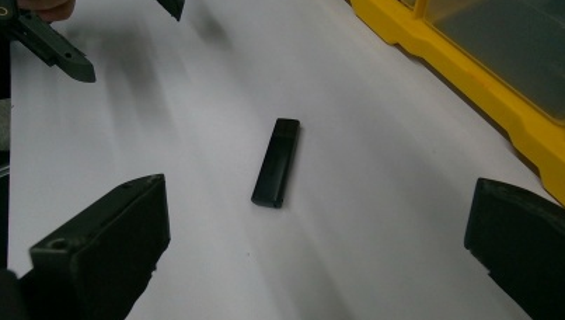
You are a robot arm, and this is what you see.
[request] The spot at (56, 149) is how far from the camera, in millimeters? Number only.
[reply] 231
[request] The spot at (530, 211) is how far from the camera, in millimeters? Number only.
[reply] 70
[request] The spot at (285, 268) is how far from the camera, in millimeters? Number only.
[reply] 163
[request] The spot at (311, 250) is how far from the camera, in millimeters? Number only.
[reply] 166
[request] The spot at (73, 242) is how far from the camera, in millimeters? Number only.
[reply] 56
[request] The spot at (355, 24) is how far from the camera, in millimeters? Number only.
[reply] 261
